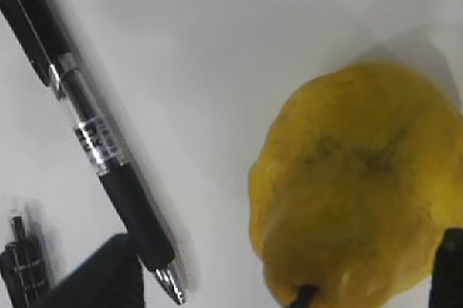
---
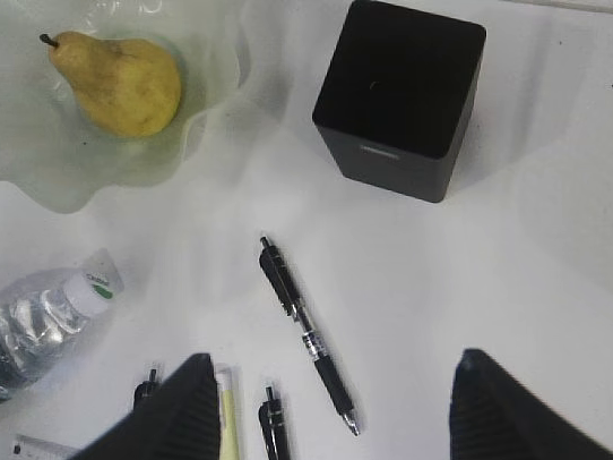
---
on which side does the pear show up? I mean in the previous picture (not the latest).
Right.
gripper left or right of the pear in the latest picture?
Right.
